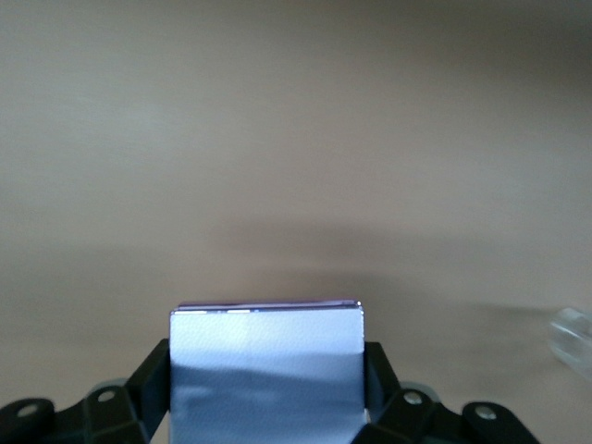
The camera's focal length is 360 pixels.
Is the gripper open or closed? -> It is partly open, with its fingers on either side of an object.
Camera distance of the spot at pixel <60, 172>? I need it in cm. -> 31.3 centimetres or so.
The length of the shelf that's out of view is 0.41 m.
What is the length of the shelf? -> 0.41 m
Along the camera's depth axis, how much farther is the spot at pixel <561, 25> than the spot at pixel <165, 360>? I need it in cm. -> Around 21.1 centimetres deeper.
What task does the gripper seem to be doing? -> It seems to be grasping or carrying a flat-faced object over a plain surface.
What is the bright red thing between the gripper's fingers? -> It's pale blue, not red.
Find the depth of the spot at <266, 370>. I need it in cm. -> I'd say 13.8 centimetres.
